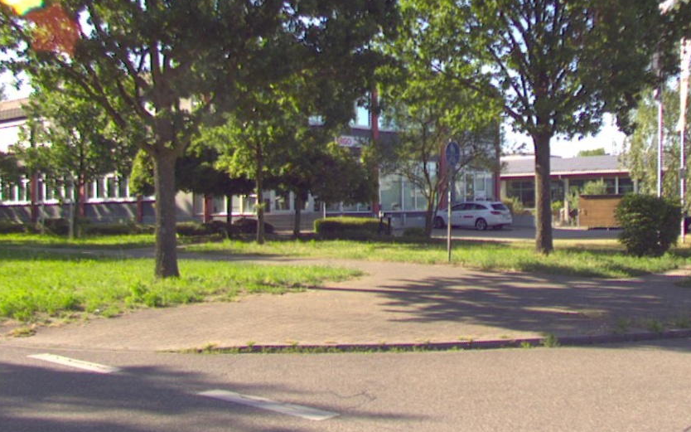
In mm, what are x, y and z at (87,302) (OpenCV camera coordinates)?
(-4207, 1372, 13789)

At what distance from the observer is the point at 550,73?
18.8 metres

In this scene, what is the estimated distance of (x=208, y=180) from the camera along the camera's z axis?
3120 centimetres

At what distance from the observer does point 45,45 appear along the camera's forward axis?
48.1 feet

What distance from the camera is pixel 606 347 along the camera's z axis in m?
9.35

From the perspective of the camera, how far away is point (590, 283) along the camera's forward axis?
1651cm

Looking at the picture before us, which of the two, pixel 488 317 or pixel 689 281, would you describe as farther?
pixel 689 281

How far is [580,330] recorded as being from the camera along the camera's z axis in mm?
10347

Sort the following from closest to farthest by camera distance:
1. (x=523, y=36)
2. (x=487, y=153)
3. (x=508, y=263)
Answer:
1. (x=523, y=36)
2. (x=508, y=263)
3. (x=487, y=153)

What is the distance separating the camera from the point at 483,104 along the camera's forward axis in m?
24.3

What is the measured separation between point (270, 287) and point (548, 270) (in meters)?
6.40

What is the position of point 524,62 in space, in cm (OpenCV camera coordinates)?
(447, -370, 2023)

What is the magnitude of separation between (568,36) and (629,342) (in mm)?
9727

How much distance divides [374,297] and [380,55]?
4447 mm

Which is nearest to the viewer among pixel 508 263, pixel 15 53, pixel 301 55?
pixel 301 55

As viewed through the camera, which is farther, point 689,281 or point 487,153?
point 487,153

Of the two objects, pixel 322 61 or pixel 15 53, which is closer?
pixel 322 61

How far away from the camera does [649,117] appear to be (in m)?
31.4

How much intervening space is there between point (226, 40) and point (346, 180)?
592 inches

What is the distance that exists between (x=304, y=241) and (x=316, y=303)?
1778 centimetres

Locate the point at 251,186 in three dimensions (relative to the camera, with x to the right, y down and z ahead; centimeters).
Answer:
(-370, -115, 3312)

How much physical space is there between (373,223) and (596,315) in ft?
103

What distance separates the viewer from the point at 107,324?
1186 centimetres
